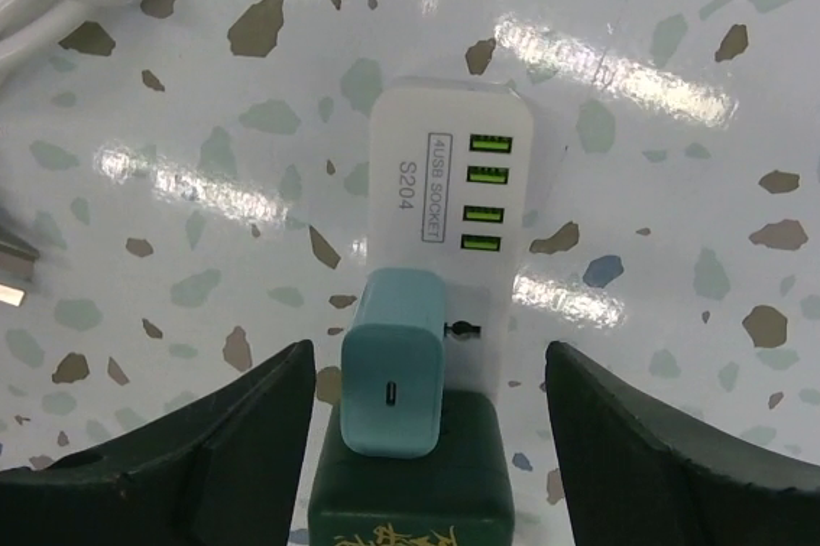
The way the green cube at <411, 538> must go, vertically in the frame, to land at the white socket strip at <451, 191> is up.
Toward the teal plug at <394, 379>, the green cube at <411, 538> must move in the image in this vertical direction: up.
